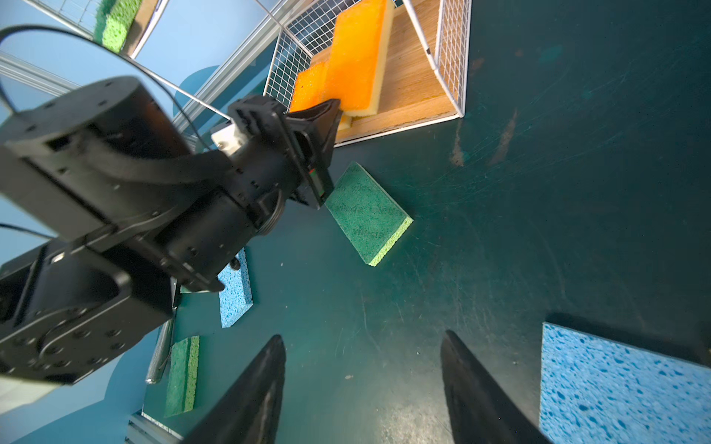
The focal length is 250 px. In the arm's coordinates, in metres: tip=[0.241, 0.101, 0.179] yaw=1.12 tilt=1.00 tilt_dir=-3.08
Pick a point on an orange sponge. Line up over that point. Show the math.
Orange sponge: pixel (358, 57)
Spot straight below the gripper: (472, 328)
Error right in the image ≈ -0.054 m
Error up in the image ≈ 0.247 m
Image right, in the arm's axes = (cos(yaw), sin(yaw)) = (cos(1.12), sin(1.12)) = (0.436, 0.900)
Image up, in the arm's axes = (-sin(yaw), cos(yaw)) = (-0.900, 0.436)
Move = error right × image right + error up × image up = -0.054 × (0.436, 0.900) + 0.247 × (-0.900, 0.436) = (-0.246, 0.059) m
Goal = tip + move = (0.241, 0.101) + (-0.246, 0.059) = (-0.005, 0.160) m
Distance to move = √((-0.246)² + 0.059²) = 0.253 m
Lined up to begin with (within 0.02 m)? 0.253 ≥ 0.02, so no
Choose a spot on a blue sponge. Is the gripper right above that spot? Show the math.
Blue sponge: pixel (615, 384)
Spot straight below the gripper: (472, 328)
Error right in the image ≈ 0.084 m
Error up in the image ≈ -0.027 m
Image right, in the arm's axes = (cos(yaw), sin(yaw)) = (cos(1.12), sin(1.12)) = (0.436, 0.900)
Image up, in the arm's axes = (-sin(yaw), cos(yaw)) = (-0.900, 0.436)
Move = error right × image right + error up × image up = 0.084 × (0.436, 0.900) + (-0.027) × (-0.900, 0.436) = (0.061, 0.064) m
Goal = tip + move = (0.241, 0.101) + (0.061, 0.064) = (0.302, 0.165) m
Distance to move = √(0.061² + 0.064²) = 0.088 m
Lined up (within 0.02 m)? 0.088 ≥ 0.02, so no
